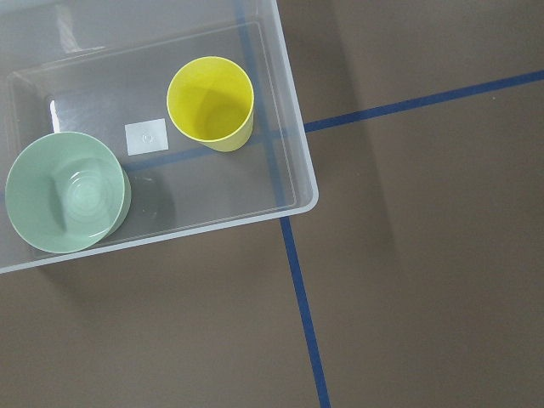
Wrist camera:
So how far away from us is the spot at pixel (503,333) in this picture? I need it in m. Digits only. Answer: 0.388
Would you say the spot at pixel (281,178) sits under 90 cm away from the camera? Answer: yes
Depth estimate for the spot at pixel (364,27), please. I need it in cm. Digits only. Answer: 42.8
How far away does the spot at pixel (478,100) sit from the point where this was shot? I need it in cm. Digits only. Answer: 41.4
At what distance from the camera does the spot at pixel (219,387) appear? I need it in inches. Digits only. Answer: 15.6
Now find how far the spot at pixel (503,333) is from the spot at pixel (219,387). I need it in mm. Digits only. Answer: 286
